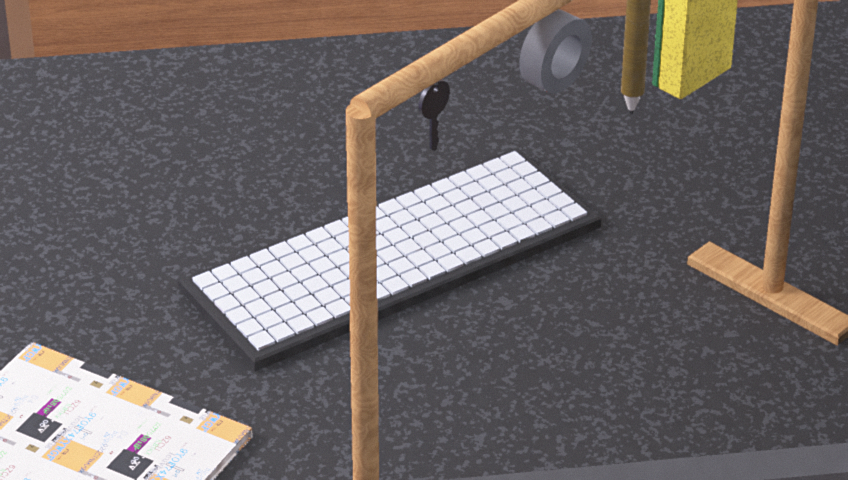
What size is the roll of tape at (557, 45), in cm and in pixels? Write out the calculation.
Physical span ~ 5.4 cm
Opposite edges: (537, 86), (573, 15)
Apparent span = sqrt((573 - 537)**2 + (86 - 15)**2) = 80 px
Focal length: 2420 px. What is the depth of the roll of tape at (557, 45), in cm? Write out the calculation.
Distance from the camera = focal length * physical span / apparent span = 2420 * 5.4 / 80 = 163.3 cm
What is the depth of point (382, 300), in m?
2.06
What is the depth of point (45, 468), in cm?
190.4
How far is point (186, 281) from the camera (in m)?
2.08
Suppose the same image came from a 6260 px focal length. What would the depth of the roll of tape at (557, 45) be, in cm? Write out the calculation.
Distance from the camera = focal length * physical span / apparent span = 6260 * 5.4 / 80 = 422.6 cm
